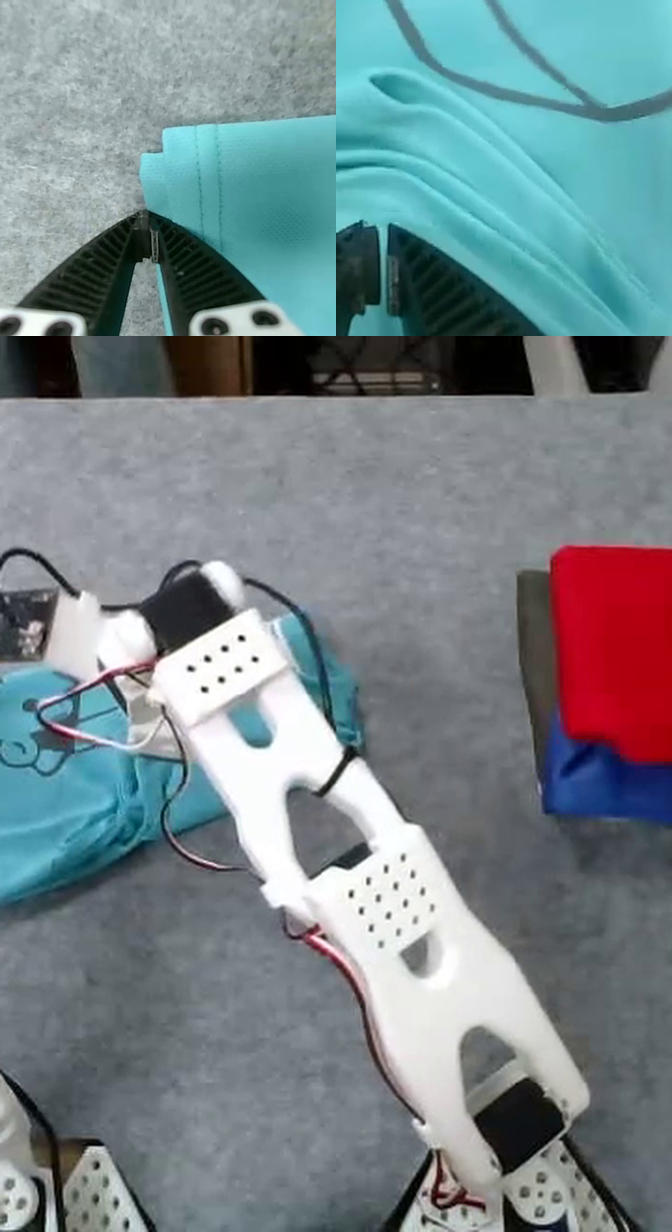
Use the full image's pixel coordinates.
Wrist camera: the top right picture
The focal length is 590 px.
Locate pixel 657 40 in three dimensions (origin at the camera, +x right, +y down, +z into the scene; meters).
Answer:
(0.037, -0.031, 0.151)

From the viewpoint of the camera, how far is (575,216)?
15.7cm

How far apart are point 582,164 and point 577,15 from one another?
0.037 meters

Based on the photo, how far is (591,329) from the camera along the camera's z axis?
0.161 meters

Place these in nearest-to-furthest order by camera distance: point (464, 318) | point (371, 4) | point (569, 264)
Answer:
1. point (464, 318)
2. point (371, 4)
3. point (569, 264)

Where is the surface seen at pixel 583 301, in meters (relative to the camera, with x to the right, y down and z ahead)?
(0.020, 0.035, 0.158)

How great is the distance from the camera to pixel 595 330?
0.530ft

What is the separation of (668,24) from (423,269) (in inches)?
3.37

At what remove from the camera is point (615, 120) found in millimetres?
155

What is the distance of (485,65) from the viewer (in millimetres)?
145

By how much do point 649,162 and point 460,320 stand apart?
0.077 meters

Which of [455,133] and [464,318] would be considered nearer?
[464,318]

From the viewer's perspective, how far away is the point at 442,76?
14.3 centimetres

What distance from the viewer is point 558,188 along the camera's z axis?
156 mm

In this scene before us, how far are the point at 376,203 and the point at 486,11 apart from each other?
53mm

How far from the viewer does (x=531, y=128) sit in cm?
15.1

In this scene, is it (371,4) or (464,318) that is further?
(371,4)
